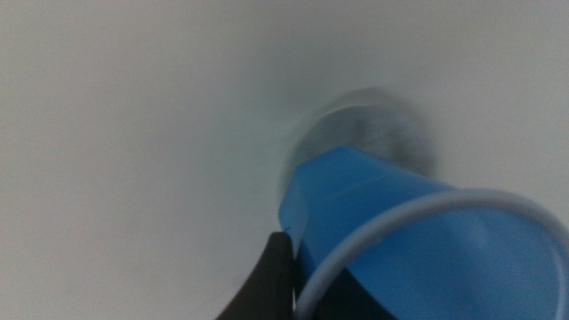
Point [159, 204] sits 19.5 cm from the camera.
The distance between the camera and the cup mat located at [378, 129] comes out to 21.1 cm.
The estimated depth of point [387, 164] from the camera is 21.6 cm.
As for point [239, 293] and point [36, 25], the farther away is point [36, 25].
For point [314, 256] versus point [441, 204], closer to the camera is point [314, 256].
